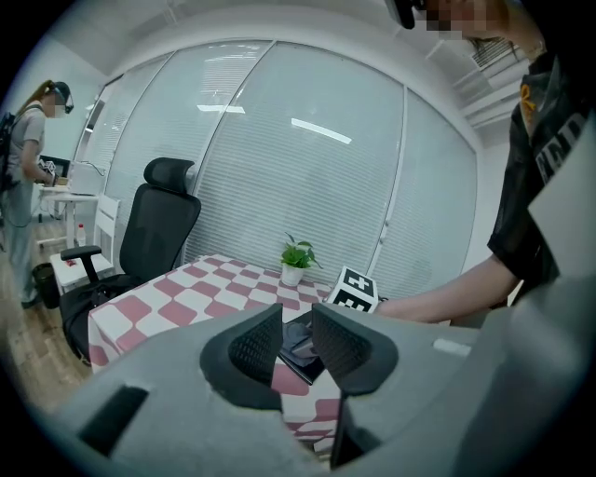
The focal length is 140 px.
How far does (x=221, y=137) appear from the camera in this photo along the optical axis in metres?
0.64

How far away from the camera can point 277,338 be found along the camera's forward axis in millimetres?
95

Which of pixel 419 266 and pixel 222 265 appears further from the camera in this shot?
pixel 419 266

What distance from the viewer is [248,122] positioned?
2.106 feet

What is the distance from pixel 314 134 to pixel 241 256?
0.78 meters

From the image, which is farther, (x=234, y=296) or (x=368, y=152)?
(x=368, y=152)

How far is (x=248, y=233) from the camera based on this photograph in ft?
2.35

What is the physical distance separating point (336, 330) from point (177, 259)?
39.22 inches

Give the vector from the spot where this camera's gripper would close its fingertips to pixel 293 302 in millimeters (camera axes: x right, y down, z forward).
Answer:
(-24, 182, 373)

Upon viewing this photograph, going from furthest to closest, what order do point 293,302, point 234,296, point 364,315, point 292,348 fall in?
point 293,302
point 234,296
point 292,348
point 364,315

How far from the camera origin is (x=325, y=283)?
29.84 inches

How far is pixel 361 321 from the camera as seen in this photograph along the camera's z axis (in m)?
0.07

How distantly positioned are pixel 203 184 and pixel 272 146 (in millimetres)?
435

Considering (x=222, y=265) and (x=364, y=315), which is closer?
(x=364, y=315)

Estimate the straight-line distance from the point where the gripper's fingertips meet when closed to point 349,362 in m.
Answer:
0.06

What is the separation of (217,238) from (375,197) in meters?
0.91

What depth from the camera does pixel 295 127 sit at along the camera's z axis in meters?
0.66

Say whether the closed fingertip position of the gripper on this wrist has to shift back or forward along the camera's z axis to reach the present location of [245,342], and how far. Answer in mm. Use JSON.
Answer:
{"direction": "back", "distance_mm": 46}

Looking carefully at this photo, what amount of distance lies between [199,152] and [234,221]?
0.46 m

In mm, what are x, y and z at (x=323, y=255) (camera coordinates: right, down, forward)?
(136, 99, 746)

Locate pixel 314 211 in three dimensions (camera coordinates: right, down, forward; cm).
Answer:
(8.3, -13.7, 71.8)

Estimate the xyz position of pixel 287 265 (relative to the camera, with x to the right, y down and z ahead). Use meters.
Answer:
(-0.046, 0.120, 0.581)

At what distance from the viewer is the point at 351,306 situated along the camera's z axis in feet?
0.58

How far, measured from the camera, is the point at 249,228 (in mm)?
712

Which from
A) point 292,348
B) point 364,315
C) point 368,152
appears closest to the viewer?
point 364,315

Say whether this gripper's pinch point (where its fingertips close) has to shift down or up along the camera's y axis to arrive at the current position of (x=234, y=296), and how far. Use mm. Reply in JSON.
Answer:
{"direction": "down", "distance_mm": 133}

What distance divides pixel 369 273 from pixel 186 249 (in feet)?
3.56
